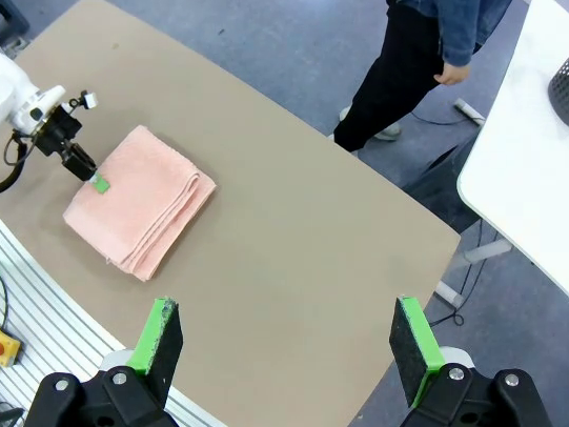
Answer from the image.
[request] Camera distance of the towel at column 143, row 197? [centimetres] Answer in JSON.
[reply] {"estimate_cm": 68.1}
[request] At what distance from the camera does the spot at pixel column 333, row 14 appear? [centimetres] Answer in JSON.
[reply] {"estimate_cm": 206.7}
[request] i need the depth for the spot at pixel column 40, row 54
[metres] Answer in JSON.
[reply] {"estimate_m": 0.810}
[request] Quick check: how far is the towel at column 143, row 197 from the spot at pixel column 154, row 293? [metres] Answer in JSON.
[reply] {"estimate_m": 0.187}
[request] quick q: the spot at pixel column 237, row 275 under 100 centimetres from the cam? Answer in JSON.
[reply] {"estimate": true}
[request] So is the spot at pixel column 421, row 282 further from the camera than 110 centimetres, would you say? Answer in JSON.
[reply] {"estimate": false}
